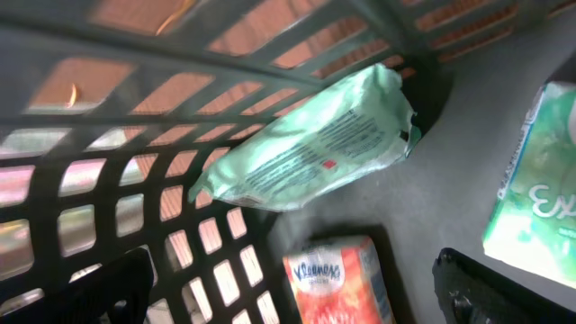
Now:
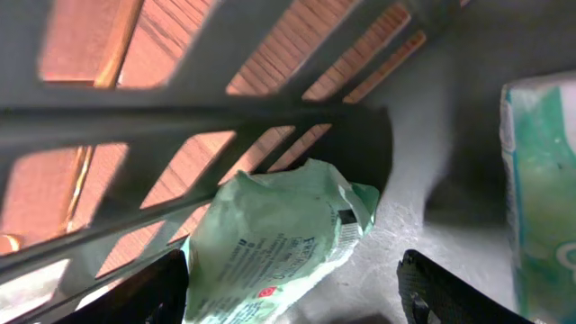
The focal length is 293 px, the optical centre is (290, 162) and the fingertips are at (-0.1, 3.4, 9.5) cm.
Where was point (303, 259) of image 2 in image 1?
[369, 146]
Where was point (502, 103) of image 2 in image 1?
[538, 93]
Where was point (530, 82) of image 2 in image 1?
[563, 83]
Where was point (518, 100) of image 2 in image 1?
[551, 90]
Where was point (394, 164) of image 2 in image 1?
[440, 117]
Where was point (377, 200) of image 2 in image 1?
[417, 140]
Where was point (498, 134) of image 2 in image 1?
[526, 112]
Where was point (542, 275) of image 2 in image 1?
[514, 203]
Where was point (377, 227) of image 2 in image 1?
[409, 159]
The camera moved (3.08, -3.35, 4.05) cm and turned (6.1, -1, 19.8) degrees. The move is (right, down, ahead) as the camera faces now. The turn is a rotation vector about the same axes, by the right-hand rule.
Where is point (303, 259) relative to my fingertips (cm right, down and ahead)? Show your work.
Match in image 1: (369, 146)
Lens distortion: small
Without the rotation = (369, 146) rotated by (-6.1, 1, -19.8) degrees = (369, 150)
Shift in y = 150 - 259 = -109 px
Pixels from centre = 150 - 162 = -12 px
Depth = (focal length · move down - pixels from centre · move ahead) / shift = (293 · (-3.35) - (-12) · 4.05) / (-109) = (-981.55 - (-48.6)) / (-109) = -932.95 / (-109) = 8.6 cm
Right of the camera = (x - centre x) · depth / focal length = (303 - 290) · 8.6 / 293 = 0.4 cm
Down from the camera = (y - centre y) · depth / focal length = (259 - 162) · 8.6 / 293 = 2.8 cm
From the fingertips = (right, down, depth) - fingertips = (0.4, 2.8, 8.6) - (-0.1, 3.4, 9.5) = (0.5, -0.6, -0.9) cm
Between the fingers? yes
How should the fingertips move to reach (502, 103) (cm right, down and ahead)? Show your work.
Match in image 1: (538, 93)
Lens distortion: small
Without the rotation = (538, 93) rotated by (-6.1, 1, -19.8) degrees = (506, 45)
Shift in y = 45 - 103 = -58 px
Pixels from centre = 45 - 162 = -117 px
Depth = (focal length · move down - pixels from centre · move ahead) / shift = (293 · (-3.35) - (-117) · 4.05) / (-58) = (-981.55 - (-473.85)) / (-58) = -507.7 / (-58) = 8.8 cm
Right of the camera = (x - centre x) · depth / focal length = (502 - 290) · 8.8 / 293 = 6.4 cm
Down from the camera = (y - centre y) · depth / focal length = (103 - 162) · 8.8 / 293 = -1.8 cm
From the fingertips = (right, down, depth) - fingertips = (6.4, -1.8, 8.8) - (-0.1, 3.4, 9.5) = (6.5, -5.2, -0.7) cm
Between the fingers? no
